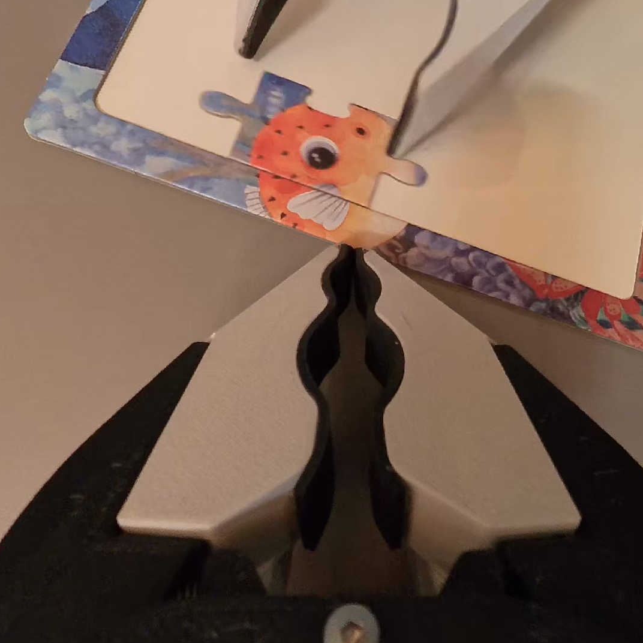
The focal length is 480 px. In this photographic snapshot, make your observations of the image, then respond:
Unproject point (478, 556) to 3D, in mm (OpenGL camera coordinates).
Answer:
(20, -29, -60)

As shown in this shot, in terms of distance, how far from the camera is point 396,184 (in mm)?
157

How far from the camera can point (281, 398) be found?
86 mm

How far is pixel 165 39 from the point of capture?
6.25 inches

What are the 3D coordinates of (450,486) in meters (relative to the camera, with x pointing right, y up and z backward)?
(0.019, -0.024, -0.069)

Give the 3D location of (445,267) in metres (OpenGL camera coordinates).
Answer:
(0.042, 0.018, -0.154)

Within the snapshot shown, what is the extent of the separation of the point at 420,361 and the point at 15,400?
11.0 centimetres

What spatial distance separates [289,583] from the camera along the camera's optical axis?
0.134m

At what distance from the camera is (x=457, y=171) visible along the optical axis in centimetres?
16.0

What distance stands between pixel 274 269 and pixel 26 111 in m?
0.088

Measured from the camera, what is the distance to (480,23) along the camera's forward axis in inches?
4.86

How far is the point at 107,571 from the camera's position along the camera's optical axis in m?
0.063

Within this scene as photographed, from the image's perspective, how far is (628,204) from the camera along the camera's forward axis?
16.4 cm

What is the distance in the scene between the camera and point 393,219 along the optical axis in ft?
0.509

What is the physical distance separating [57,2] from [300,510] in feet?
0.571
